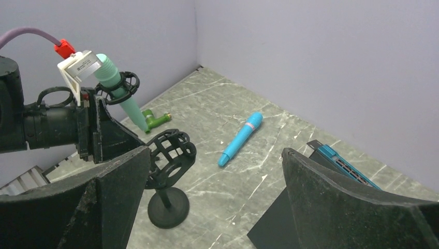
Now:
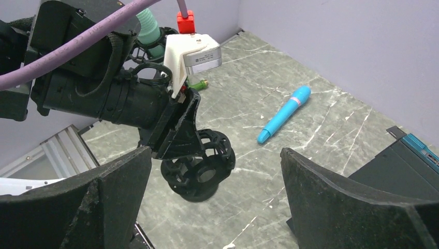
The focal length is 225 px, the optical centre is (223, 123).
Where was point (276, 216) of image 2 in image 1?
[239, 231]
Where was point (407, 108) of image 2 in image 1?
[341, 124]
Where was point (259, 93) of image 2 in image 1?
[218, 121]
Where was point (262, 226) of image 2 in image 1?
[227, 242]
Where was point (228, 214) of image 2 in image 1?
[194, 235]
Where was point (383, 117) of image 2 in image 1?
[325, 133]
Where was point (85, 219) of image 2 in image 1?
on the gripper
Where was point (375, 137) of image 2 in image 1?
hidden
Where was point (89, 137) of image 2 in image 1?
[55, 177]
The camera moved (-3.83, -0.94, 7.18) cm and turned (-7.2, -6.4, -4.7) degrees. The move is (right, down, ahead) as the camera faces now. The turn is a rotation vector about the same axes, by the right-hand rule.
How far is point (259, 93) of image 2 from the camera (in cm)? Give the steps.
Same point in image 1: (218, 121)
Lens distortion: small
With the camera's turn undone = (218, 121) rotated by (7.2, 6.4, 4.7) degrees = (245, 93)
Disparity in x = 245 − 259 = -14 px
Pixels from centre = 245 − 223 = 22 px
Depth = (focal length × move right − pixels from centre × move ahead) / disparity = (225 × (-3.83) − 22 × 7.18) / (-14) = (-861.75 − 157.96) / (-14) = -1019.71 / (-14) = 72.8 cm
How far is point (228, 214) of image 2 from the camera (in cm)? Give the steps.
Same point in image 1: (194, 235)
Lens distortion: small
With the camera's turn undone = (194, 235) rotated by (7.2, 6.4, 4.7) degrees = (213, 199)
Disparity in x = 213 − 228 = -15 px
Pixels from centre = 213 − 223 = -10 px
Depth = (focal length × move right − pixels from centre × move ahead) / disparity = (225 × (-3.83) − (-10) × 7.18) / (-15) = (-861.75 − (-71.8)) / (-15) = -789.95 / (-15) = 52.7 cm
